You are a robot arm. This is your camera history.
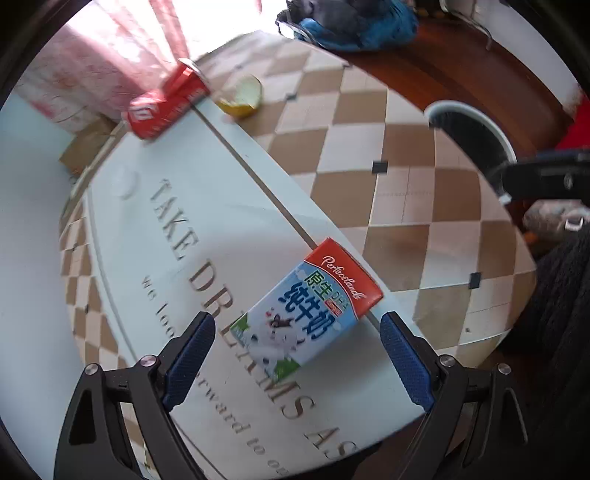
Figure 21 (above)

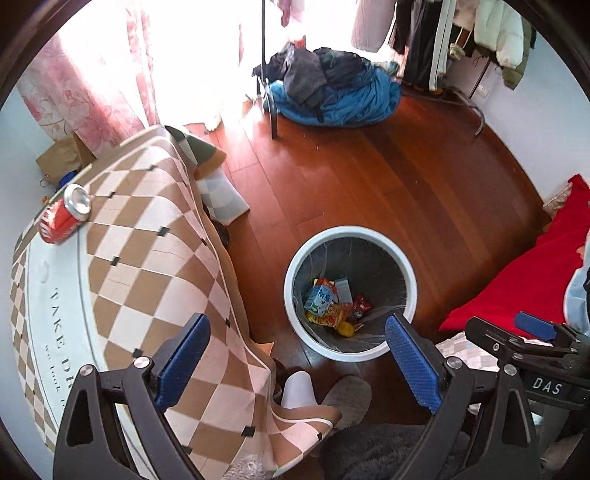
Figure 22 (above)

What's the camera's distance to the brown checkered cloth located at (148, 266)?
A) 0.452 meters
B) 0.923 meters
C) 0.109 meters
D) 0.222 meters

D) 0.222 meters

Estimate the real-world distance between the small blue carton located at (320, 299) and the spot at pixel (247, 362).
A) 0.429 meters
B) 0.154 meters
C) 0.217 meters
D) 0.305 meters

D) 0.305 meters

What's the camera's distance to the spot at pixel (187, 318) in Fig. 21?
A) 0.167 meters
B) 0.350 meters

A) 0.167 meters

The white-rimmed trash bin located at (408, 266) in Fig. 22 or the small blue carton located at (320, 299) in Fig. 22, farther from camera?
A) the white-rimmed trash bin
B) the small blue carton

B) the small blue carton

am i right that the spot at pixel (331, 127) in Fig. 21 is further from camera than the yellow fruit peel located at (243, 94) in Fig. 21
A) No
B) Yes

A) No

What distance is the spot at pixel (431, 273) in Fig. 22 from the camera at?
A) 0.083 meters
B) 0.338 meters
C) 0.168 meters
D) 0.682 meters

D) 0.682 meters

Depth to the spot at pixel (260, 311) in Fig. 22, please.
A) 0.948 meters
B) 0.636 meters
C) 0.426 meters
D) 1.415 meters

B) 0.636 meters

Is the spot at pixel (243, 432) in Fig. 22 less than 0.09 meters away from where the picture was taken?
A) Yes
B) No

B) No

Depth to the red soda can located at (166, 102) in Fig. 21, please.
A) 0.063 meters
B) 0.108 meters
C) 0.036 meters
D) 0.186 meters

D) 0.186 meters

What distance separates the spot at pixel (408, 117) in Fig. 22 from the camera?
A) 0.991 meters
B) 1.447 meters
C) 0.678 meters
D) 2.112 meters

A) 0.991 meters

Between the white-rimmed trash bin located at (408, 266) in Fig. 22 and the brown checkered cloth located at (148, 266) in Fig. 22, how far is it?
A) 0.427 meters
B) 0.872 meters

A) 0.427 meters

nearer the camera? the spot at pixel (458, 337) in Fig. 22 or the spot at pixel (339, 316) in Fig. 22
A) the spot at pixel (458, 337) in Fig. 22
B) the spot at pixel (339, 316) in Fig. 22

A) the spot at pixel (458, 337) in Fig. 22

